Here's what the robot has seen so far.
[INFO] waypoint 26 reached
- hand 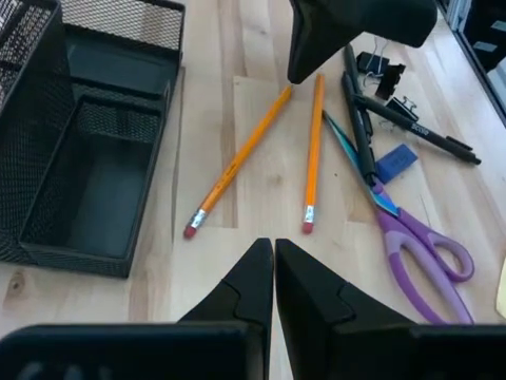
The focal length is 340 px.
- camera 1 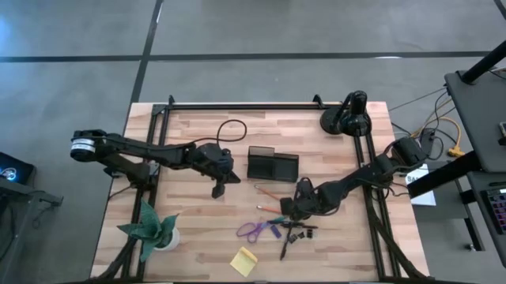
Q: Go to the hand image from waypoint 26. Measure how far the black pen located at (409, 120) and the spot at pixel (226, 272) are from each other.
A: 23.1 centimetres
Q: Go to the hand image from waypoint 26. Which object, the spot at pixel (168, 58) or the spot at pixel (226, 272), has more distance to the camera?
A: the spot at pixel (168, 58)
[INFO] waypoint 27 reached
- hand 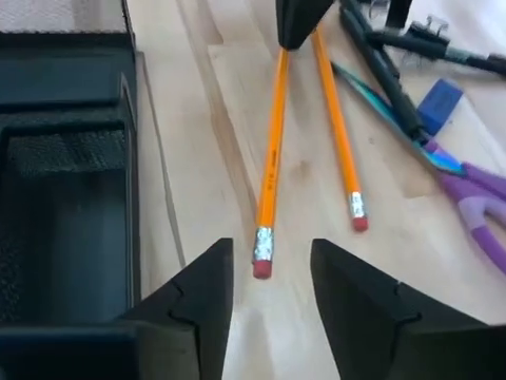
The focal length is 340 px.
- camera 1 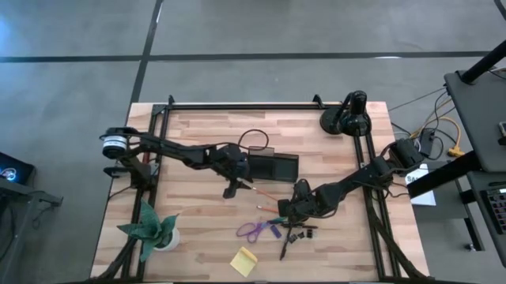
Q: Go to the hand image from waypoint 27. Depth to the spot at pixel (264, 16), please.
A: 26.8 centimetres
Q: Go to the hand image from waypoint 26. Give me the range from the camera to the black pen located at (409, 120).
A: 32.8 centimetres
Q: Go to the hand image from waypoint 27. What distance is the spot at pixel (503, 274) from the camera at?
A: 18.7 centimetres
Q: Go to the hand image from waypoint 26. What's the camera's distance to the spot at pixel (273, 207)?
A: 25.5 centimetres
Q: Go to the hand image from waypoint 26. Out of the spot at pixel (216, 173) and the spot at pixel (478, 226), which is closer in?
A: the spot at pixel (216, 173)
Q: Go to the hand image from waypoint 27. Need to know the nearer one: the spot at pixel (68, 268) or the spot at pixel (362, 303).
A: the spot at pixel (362, 303)
